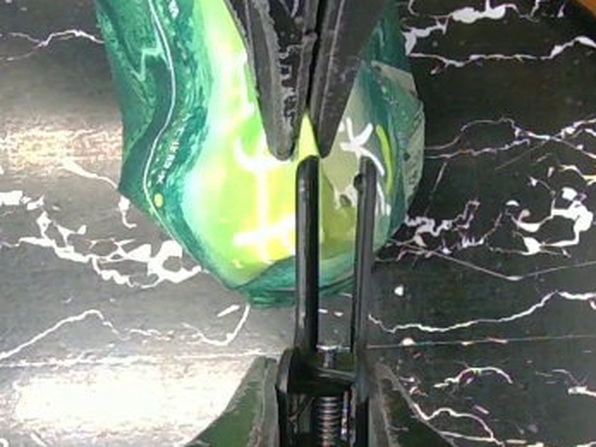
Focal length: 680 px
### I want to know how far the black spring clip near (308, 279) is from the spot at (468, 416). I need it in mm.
234 millimeters

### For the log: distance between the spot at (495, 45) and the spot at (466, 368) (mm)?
They're about 173 millimeters apart.

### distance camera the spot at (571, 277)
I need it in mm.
About 345 millimeters.

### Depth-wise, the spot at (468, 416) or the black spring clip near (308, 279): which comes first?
The black spring clip near (308, 279).

